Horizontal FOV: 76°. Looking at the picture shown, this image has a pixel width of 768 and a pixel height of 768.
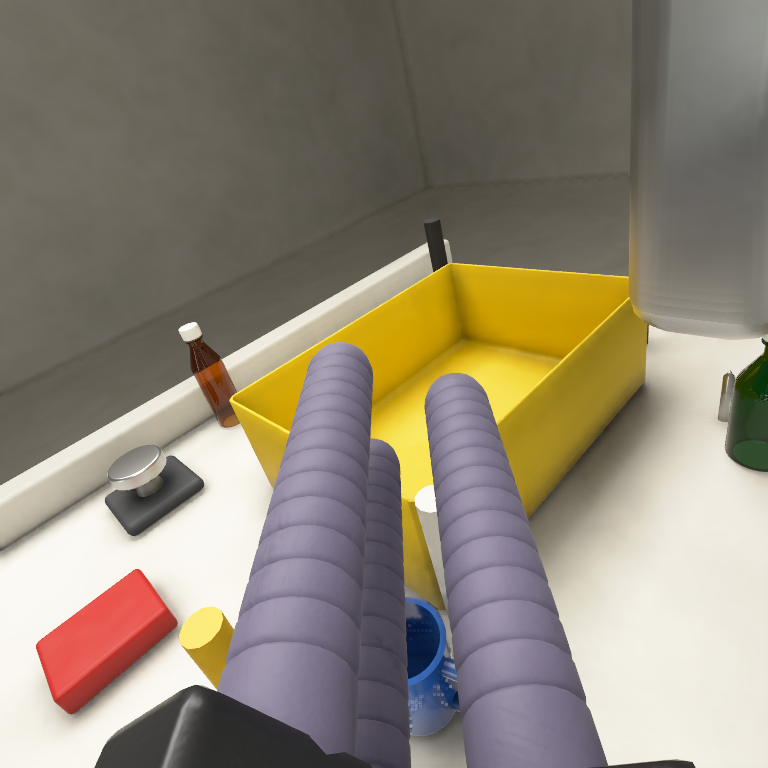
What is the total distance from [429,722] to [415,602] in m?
0.072

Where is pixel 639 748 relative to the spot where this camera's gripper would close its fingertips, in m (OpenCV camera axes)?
(0.153, 0.215, 0.156)

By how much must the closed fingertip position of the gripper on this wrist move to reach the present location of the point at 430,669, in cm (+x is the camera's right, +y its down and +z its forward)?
(2.6, 16.7, 15.5)

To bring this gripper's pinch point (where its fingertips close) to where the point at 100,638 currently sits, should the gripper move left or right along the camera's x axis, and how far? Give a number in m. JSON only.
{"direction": "left", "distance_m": 0.248}

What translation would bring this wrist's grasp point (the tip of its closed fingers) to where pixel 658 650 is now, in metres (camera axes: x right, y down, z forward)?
(0.188, 0.179, 0.198)

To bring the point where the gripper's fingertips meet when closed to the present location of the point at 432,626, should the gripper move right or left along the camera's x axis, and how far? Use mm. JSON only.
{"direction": "right", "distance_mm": 32}

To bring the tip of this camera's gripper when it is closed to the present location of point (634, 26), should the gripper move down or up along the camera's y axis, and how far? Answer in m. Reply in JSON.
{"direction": "up", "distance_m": 0.103}

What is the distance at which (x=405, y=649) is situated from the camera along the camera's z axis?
0.308ft

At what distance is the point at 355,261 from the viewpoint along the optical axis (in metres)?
4.263

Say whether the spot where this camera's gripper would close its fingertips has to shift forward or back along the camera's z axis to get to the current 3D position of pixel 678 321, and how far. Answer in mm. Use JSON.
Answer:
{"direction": "forward", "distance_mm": 23}

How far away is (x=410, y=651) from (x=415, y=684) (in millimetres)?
78

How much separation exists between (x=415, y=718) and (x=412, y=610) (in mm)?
63

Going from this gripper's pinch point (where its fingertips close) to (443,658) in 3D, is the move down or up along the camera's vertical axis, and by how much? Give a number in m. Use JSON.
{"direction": "down", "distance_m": 0.164}

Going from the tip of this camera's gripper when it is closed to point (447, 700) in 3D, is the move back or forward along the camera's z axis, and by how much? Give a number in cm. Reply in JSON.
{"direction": "forward", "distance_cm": 17.9}

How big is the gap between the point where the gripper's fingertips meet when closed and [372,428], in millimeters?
497

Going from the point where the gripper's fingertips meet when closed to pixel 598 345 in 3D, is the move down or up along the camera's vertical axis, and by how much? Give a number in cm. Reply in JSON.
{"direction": "up", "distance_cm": 4.2}

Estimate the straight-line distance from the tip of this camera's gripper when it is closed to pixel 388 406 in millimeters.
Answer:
529

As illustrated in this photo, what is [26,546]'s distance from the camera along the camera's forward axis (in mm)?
610

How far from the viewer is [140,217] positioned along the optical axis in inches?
155.84

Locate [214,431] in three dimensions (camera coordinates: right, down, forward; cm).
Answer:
(-25.3, 7.1, 73.3)
